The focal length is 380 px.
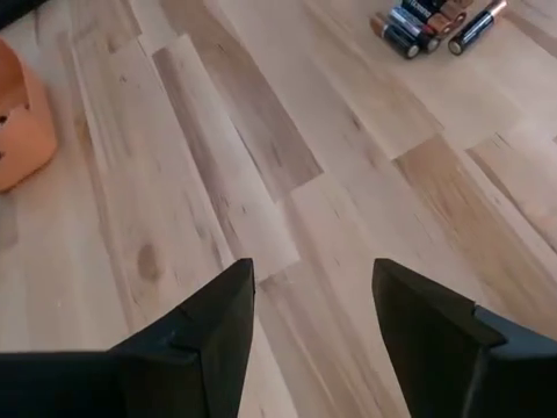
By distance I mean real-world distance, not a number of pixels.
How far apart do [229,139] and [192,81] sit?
3.47 inches

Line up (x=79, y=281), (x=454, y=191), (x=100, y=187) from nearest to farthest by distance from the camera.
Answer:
1. (x=454, y=191)
2. (x=79, y=281)
3. (x=100, y=187)

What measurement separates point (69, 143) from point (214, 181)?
7.26 inches

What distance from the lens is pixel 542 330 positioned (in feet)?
0.666

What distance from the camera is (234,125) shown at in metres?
0.328

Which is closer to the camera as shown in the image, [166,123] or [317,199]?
[317,199]

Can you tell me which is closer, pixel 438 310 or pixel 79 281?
pixel 438 310

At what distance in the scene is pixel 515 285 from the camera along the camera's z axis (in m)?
0.215

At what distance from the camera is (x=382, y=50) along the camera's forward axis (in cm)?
31.3

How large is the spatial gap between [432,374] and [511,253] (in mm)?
186

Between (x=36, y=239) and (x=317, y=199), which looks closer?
(x=317, y=199)

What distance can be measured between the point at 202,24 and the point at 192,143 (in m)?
0.149

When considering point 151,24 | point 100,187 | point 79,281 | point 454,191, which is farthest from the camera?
point 151,24

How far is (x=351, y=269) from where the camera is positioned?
24.8cm

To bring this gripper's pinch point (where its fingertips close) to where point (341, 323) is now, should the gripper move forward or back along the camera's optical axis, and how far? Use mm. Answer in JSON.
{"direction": "forward", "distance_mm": 128}

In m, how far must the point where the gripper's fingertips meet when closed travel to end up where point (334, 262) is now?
0.148

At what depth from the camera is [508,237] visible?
0.227 m

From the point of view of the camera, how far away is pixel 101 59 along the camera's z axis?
0.427 m

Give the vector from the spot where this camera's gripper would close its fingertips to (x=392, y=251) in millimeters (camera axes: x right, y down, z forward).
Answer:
(63, 8, 136)

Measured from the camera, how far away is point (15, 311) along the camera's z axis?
31.9cm

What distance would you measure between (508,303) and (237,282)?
194 millimetres

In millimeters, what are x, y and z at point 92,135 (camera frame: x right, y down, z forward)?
(-187, -74, 380)

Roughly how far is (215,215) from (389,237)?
0.133m

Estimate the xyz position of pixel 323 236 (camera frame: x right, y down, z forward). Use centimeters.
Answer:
(3.1, 1.9, 26.3)

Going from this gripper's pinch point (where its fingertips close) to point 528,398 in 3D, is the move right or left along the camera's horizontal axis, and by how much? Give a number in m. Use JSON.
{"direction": "right", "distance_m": 0.021}

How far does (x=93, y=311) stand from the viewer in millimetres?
296

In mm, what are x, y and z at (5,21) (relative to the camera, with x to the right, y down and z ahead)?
(-380, -260, 524)
